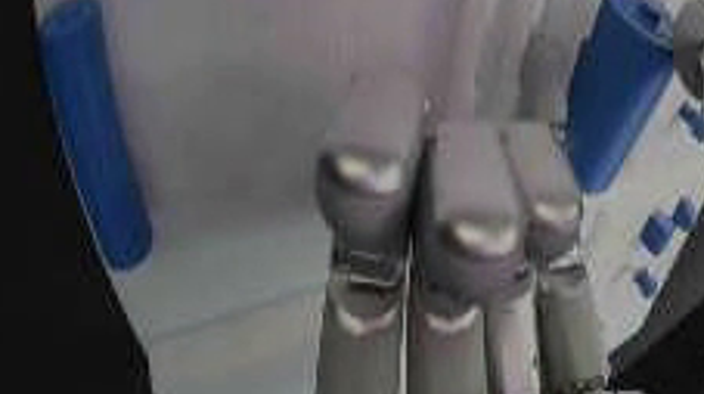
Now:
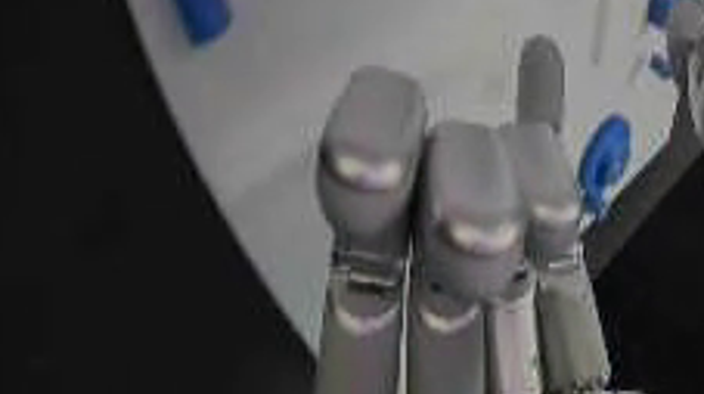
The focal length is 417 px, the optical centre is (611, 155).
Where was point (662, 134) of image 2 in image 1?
[644, 315]
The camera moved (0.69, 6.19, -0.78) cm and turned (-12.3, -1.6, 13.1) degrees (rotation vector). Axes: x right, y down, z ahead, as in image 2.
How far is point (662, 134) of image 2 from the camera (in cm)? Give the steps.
In image 1: (644, 315)
Lens distortion: too large to triangulate
Depth by eye: about 49.8 cm
